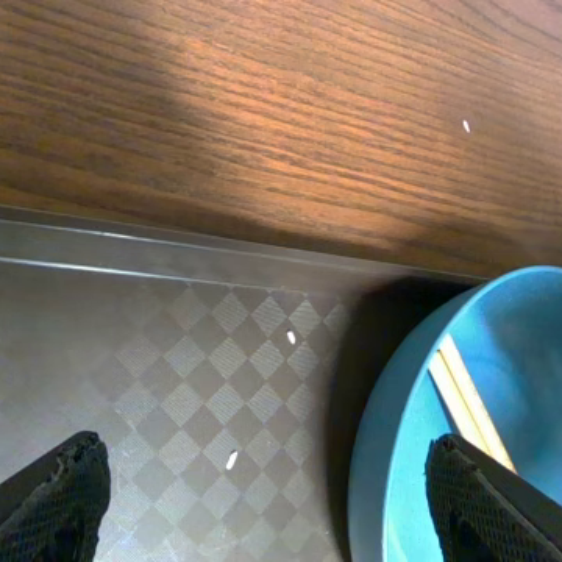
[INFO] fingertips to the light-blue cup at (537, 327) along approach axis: 0.16 metres.
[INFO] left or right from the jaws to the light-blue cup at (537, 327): Right.
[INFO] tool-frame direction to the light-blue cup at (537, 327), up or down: Down.
